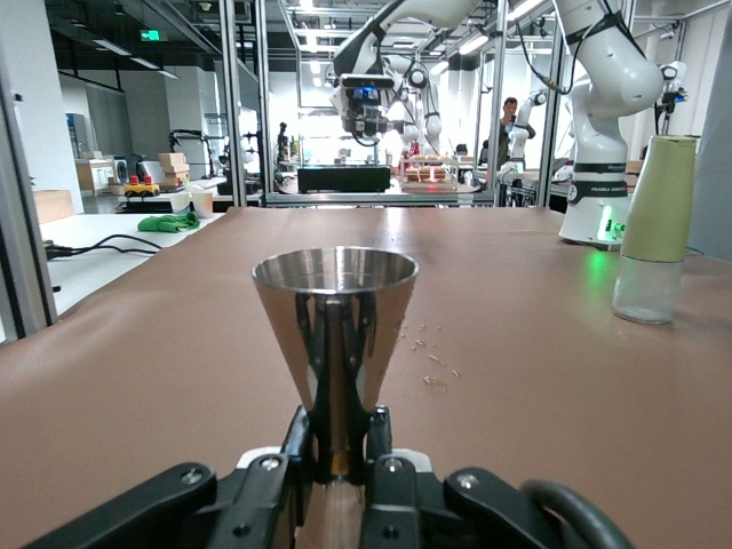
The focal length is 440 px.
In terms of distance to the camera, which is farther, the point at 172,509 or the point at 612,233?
the point at 612,233

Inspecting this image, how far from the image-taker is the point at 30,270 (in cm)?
49.0

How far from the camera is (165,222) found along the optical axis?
4.200ft

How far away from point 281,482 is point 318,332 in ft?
0.121

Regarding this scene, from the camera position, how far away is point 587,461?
12.64 inches

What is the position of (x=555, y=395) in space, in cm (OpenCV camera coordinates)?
(17.2, 10.7, 40.9)

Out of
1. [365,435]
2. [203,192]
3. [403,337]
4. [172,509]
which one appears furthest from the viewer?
[203,192]

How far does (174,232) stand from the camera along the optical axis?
127.0 cm

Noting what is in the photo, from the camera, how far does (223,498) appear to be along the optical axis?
0.363 ft

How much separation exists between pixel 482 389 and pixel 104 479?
31.4 centimetres

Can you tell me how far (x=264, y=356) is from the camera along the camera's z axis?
486 mm

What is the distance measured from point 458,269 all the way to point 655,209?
1.172ft

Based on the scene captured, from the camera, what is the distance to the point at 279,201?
86.76 inches

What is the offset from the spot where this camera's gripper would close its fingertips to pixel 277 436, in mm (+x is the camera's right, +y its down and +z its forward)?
(-63, 62, 186)

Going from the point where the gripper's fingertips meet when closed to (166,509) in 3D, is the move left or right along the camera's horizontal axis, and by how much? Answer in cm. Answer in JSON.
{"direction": "left", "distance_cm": 3.5}

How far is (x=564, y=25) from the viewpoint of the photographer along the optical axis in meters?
0.881

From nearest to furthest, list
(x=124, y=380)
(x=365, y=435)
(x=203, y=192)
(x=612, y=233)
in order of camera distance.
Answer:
(x=365, y=435)
(x=124, y=380)
(x=612, y=233)
(x=203, y=192)

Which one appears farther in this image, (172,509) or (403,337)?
(403,337)

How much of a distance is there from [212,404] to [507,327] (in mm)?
363

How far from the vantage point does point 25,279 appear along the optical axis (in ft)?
1.598

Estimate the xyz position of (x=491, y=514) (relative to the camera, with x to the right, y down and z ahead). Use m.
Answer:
(0.027, 0.053, 0.099)

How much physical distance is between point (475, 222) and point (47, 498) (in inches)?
48.91

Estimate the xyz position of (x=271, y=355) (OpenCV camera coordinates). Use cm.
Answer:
(-10.8, 8.3, 48.9)

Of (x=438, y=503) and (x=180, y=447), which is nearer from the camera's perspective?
(x=438, y=503)

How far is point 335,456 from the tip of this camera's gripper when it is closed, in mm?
36

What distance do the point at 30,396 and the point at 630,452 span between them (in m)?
0.513

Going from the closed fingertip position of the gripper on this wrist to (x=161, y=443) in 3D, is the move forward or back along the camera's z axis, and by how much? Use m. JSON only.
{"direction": "forward", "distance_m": 0.175}
